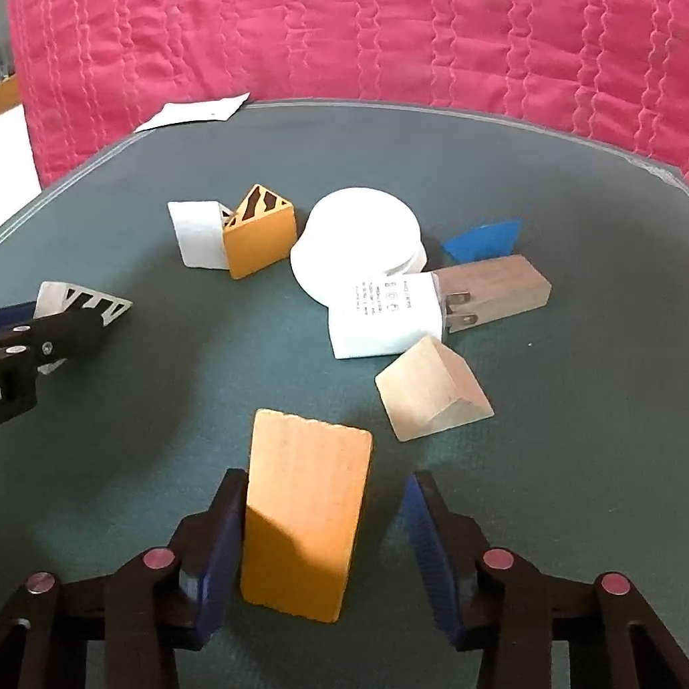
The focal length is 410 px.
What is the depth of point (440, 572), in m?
0.08
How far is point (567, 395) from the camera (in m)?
0.15
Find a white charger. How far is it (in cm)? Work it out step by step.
Pixel: (375, 316)
Edge pixels: (328, 321), (443, 309)
Size in the image = √((443 − 328)² + (321 − 309)²) = 116 px
Actual size ≈ 4.3 cm
Depth = focal length × actual size / size in the image = 410 × 4.3 / 116 = 15.2 cm
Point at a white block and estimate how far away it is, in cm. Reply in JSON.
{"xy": [196, 220], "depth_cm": 18.9}
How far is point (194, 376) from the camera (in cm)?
16.6
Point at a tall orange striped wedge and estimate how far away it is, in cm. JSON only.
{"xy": [308, 467], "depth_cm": 9.8}
